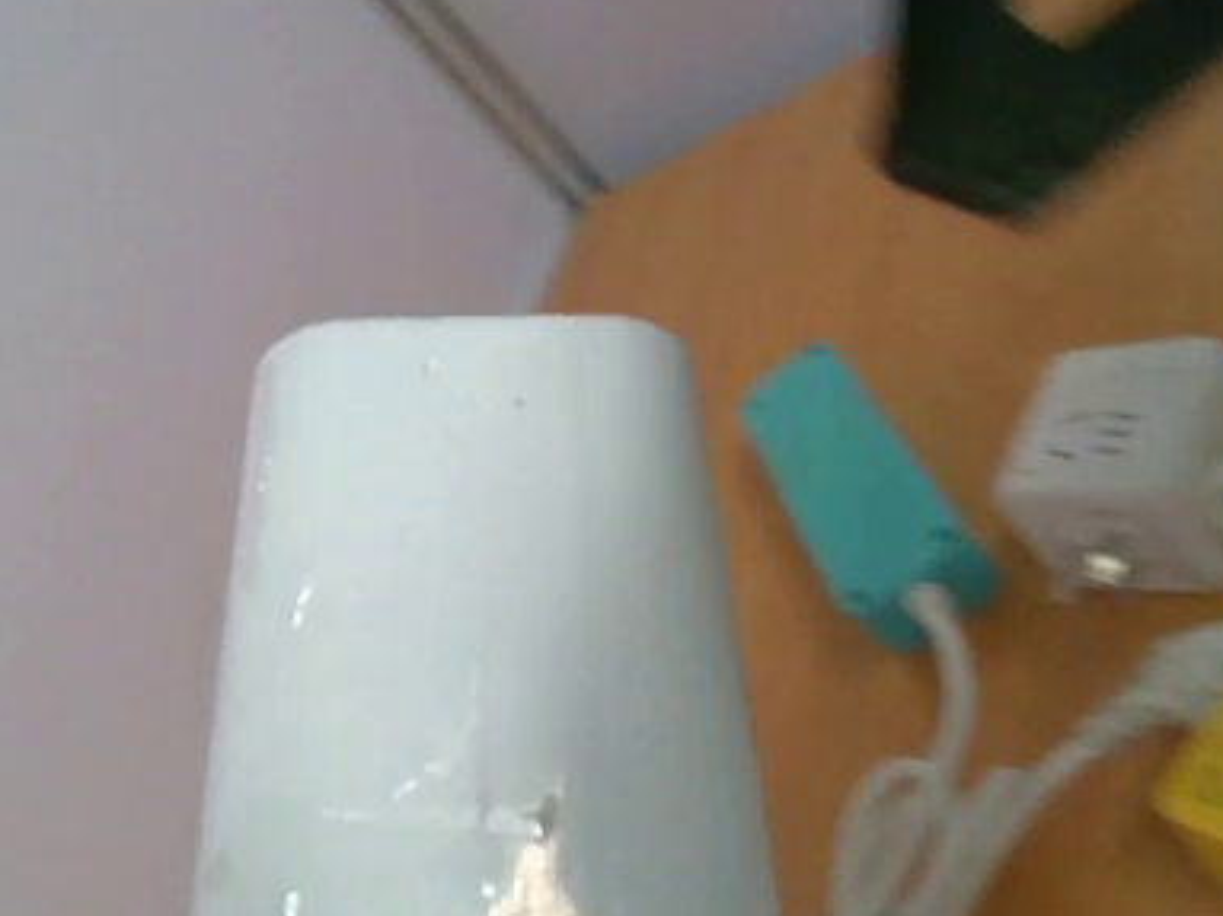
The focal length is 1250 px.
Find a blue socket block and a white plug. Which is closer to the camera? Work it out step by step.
Blue socket block: pixel (879, 531), depth ≈ 45.3 cm
White plug: pixel (1128, 422), depth ≈ 36.6 cm
Depths: 36.6 < 45.3
Closer: white plug
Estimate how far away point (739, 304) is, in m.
0.670
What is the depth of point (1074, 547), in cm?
38.9
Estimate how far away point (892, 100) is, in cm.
10.2
